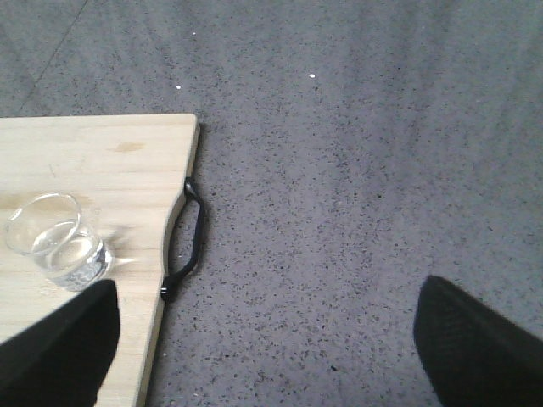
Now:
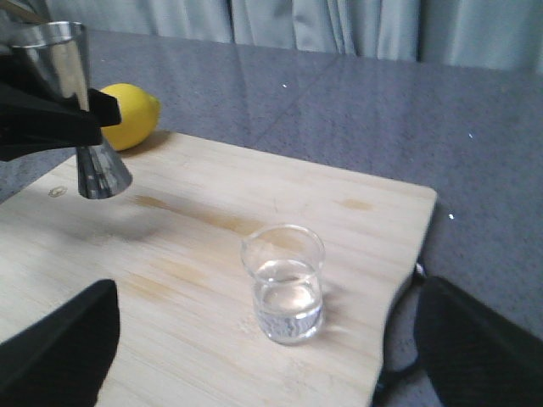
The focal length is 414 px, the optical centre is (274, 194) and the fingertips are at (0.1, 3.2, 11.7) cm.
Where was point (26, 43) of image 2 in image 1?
out of view
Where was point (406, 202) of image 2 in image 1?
[172, 132]
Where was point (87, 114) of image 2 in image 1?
out of view
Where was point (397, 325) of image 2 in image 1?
[179, 236]
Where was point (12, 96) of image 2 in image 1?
out of view
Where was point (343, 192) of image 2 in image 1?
[115, 139]
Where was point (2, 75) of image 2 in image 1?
out of view
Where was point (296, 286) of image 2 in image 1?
[75, 242]
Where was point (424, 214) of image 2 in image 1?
[187, 138]
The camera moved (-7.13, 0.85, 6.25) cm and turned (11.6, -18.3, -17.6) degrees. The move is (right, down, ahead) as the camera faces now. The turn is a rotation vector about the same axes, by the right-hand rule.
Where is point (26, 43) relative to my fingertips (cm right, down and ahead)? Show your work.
Match in image 1: out of view, so can't triangulate
Depth by eye ≈ 25.6 cm
Right of the camera ≈ -15.2 cm
Down from the camera ≈ -9.2 cm
From the fingertips = (right, down, depth) − fingertips = (-15.2, -9.2, 25.6) − (0.1, 3.2, 11.7) = (-15.3, -12.4, 13.9) cm
Between the fingers? no
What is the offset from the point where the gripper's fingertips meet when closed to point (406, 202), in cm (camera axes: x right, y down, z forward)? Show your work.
Match in image 1: (172, 132)
Lens distortion: small
With the camera's turn undone = (172, 132) rotated by (-11.6, 18.3, 17.6) degrees = (315, 209)
Disparity in x = 315 − 406 = -91 px
Pixels from centre = 315 − 274 = 41 px
Depth = (focal length × move right − pixels from centre × move ahead) / disparity = (414 × (-7.13) − 41 × 6.25) / (-91) = (-2951.82 − 256.25) / (-91) = -3208.07 / (-91) = 35.3 cm
Right of the camera = (x − centre x) × depth / focal length = (406 − 274) × 35.3 / 414 = 11.3 cm
Down from the camera = (y − centre y) × depth / focal length = (202 − 194) × 35.3 / 414 = 0.7 cm
From the fingertips = (right, down, depth) − fingertips = (11.3, 0.7, 35.3) − (0.1, 3.2, 11.7) = (11.2, -2.5, 23.6) cm
Between the fingers? no
